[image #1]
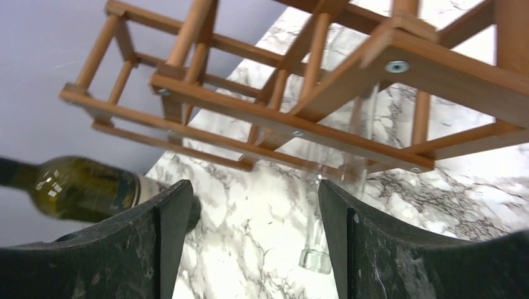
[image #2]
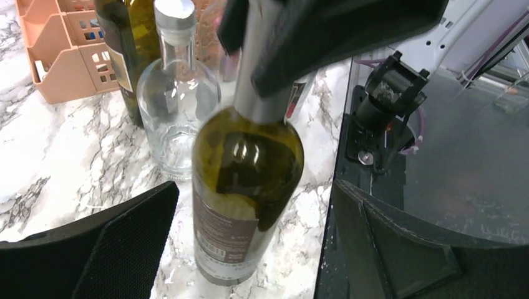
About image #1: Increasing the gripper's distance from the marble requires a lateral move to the left.
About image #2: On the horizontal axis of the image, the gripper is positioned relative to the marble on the right.
